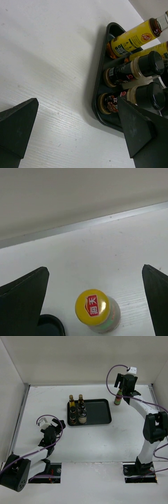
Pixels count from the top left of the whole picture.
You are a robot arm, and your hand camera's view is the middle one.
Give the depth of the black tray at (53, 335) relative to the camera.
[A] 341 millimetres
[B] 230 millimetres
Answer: [A]
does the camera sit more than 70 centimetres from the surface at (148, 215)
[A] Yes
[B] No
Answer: [B]
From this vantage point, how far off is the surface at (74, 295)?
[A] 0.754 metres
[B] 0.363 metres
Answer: [B]
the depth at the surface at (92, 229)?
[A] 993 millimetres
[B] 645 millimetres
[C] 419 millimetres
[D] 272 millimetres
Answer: [C]
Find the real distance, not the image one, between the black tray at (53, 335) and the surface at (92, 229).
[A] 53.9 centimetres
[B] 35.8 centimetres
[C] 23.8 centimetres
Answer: [C]
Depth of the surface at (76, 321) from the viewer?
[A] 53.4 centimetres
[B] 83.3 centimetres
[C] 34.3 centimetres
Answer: [C]
